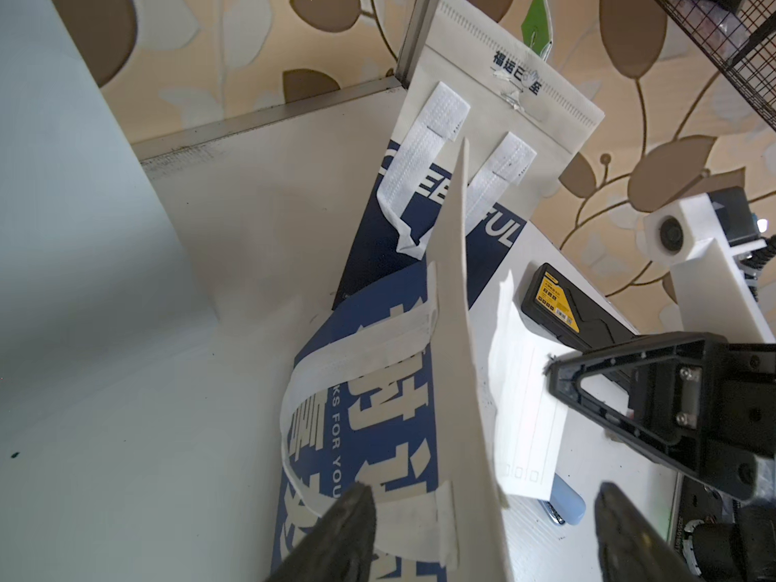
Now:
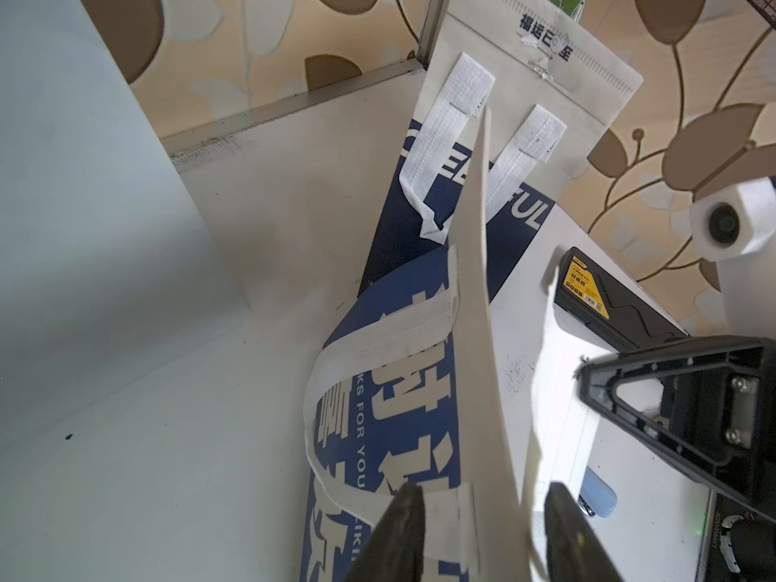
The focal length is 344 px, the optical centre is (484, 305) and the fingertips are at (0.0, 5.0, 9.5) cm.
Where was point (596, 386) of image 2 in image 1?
[563, 380]
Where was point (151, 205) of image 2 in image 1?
[120, 211]
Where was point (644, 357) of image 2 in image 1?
[604, 353]
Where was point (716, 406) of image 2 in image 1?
[668, 393]
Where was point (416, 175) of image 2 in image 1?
[394, 192]
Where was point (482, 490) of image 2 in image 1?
[461, 490]
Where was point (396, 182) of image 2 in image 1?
[374, 198]
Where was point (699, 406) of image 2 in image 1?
[654, 395]
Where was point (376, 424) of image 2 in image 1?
[352, 434]
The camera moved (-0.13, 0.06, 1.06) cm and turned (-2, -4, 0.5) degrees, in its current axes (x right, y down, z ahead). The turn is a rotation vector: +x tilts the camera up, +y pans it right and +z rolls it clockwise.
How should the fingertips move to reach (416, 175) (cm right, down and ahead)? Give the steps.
Match in image 1: (394, 192)
Lens distortion: small
Without the rotation = (394, 192) rotated by (2, 4, -0.5) degrees = (417, 181)
Parallax in y = 181 - 175 = 6 px, too small to triangulate
Estimated depth ≈ 25.6 cm
Right of the camera ≈ -5.1 cm
Down from the camera ≈ -9.1 cm
Offset = (right, down, depth) - fingertips = (-5.1, -9.1, 25.6) - (0.0, 5.0, 9.5) = (-5.1, -14.1, 16.1) cm
Would closing now pinch that exact spot? no
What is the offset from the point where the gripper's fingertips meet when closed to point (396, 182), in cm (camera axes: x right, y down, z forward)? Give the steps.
Match in image 1: (374, 198)
Lens distortion: small
Without the rotation = (374, 198) rotated by (2, 4, -0.5) degrees = (398, 188)
Parallax in y = 188 - 182 = 6 px, too small to triangulate
Estimated depth ≈ 26.0 cm
Right of the camera ≈ -6.7 cm
Down from the camera ≈ -8.8 cm
Offset = (right, down, depth) - fingertips = (-6.7, -8.8, 26.0) - (0.0, 5.0, 9.5) = (-6.7, -13.8, 16.5) cm
Would closing now pinch that exact spot? no
